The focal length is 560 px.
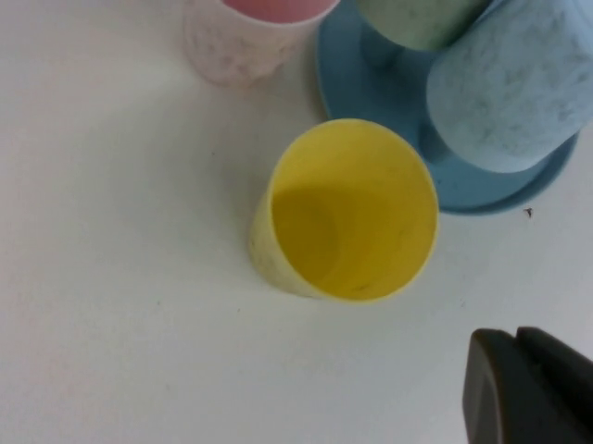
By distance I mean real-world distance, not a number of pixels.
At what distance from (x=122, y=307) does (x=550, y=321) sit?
0.26 metres

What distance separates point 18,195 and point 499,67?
0.24 m

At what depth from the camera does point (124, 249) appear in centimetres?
30.0

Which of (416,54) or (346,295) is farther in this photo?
(416,54)

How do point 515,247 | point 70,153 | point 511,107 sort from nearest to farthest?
point 511,107 < point 70,153 < point 515,247

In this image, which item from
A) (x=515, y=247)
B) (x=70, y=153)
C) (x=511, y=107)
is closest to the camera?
(x=511, y=107)

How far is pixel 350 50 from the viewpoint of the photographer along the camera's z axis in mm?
362

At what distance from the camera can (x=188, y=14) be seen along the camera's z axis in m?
0.29

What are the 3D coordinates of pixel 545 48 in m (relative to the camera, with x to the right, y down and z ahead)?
(0.103, -0.074, 0.230)

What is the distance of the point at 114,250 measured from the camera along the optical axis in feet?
0.98

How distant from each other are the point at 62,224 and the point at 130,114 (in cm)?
7.3

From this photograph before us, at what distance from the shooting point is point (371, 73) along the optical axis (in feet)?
1.19

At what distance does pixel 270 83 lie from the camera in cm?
34.4

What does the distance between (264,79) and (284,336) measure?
15.0 cm

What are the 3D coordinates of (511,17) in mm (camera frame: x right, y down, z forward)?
(93, -91, 241)

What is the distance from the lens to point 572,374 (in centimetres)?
9.1

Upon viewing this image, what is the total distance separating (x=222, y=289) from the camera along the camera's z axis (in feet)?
1.01

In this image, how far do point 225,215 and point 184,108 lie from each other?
0.225ft

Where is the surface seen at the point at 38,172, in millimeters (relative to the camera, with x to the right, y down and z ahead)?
(-134, -30, 297)

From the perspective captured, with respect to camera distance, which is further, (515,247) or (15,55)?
(515,247)

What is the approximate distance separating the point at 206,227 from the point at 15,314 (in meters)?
0.10

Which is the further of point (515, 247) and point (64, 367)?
point (515, 247)

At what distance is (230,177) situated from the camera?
323mm
